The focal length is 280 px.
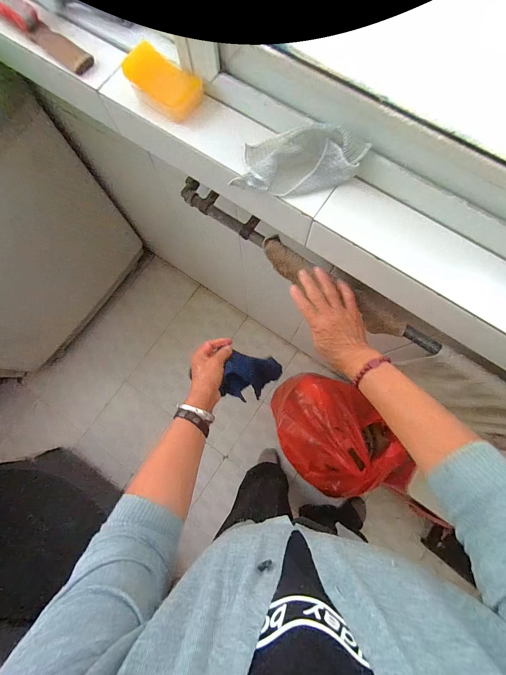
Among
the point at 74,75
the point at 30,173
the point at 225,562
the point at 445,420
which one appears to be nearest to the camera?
the point at 225,562

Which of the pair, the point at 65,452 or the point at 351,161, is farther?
the point at 65,452

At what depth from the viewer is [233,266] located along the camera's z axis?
1182mm

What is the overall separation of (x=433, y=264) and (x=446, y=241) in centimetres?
3.1

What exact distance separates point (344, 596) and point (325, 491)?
776mm

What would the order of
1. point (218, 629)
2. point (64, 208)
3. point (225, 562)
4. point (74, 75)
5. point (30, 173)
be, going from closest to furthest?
point (218, 629), point (225, 562), point (74, 75), point (30, 173), point (64, 208)

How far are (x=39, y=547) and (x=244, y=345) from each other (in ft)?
3.067

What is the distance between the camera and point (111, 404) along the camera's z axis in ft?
3.942

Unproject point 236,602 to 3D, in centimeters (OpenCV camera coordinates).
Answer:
(-1.2, 18.9, 20.0)

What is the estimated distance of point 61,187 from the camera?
0.961m

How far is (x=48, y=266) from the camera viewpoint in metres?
1.062

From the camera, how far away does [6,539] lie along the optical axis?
75.1 centimetres

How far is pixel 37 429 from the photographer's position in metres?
1.219

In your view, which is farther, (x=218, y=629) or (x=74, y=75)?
(x=74, y=75)

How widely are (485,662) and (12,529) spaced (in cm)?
104.9

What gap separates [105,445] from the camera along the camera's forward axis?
117.4 centimetres

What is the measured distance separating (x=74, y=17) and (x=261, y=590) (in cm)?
75.6

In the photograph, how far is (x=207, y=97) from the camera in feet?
1.297

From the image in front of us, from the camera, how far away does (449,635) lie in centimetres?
18.8

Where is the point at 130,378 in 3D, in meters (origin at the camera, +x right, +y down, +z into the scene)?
(-0.537, 0.179, 1.234)

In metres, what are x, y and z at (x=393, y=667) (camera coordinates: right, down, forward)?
(0.084, 0.196, 0.167)

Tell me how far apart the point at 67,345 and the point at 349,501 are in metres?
1.303

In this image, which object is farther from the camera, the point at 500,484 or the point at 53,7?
the point at 53,7
